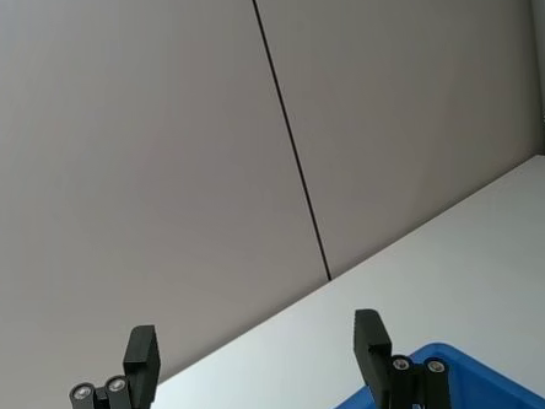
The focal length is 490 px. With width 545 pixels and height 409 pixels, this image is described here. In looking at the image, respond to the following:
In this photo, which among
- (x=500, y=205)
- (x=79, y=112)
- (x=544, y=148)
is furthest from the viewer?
(x=544, y=148)

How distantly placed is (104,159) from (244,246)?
18.5 cm

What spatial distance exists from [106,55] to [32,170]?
12.3 cm

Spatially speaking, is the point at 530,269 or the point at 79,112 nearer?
the point at 79,112

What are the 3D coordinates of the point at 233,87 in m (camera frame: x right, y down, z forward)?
(-0.041, -0.123, 0.501)

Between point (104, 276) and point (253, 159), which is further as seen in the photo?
point (253, 159)

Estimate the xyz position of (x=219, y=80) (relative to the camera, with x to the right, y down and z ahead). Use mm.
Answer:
(-55, -128, 491)

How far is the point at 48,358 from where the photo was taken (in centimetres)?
45.4

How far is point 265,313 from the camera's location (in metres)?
0.581

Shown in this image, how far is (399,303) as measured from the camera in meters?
0.542

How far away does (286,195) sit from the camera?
1.846 feet

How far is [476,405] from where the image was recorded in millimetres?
356

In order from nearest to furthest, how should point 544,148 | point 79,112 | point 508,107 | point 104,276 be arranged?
point 79,112, point 104,276, point 508,107, point 544,148

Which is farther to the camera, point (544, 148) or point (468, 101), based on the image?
point (544, 148)

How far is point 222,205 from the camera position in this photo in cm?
52.2

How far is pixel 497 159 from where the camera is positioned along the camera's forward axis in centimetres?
73.9

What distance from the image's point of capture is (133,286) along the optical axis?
48.6cm

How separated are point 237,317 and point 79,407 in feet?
1.352

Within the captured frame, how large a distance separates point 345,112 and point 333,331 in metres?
0.251

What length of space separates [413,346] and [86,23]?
42.7 cm

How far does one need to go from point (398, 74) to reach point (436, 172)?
0.507 ft

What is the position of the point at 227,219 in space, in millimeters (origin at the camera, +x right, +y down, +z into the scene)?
(-49, 16, 529)

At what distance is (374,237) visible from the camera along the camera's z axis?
648mm
